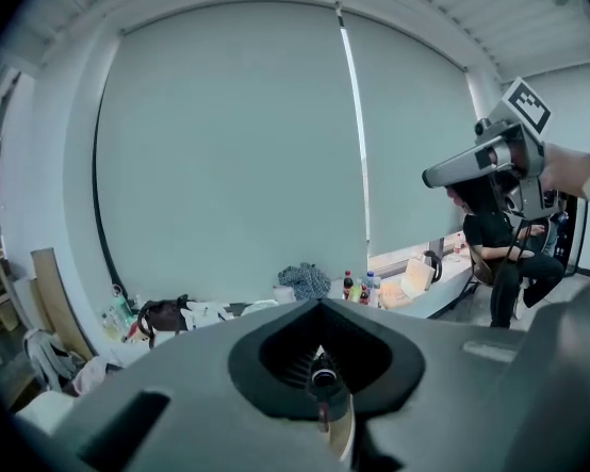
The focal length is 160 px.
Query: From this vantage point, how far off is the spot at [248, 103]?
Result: Roughly 672mm.
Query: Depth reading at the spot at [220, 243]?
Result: Close to 823mm.
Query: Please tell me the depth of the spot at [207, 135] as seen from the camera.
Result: About 693mm.
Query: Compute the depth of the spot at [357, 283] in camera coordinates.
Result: Depth: 833mm.
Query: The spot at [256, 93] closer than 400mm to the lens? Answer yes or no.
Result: no
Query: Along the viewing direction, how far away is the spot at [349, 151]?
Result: Close to 779mm.
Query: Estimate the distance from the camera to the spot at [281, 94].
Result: Somewhere near 673mm.
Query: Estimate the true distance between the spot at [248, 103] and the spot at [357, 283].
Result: It's about 1129mm.
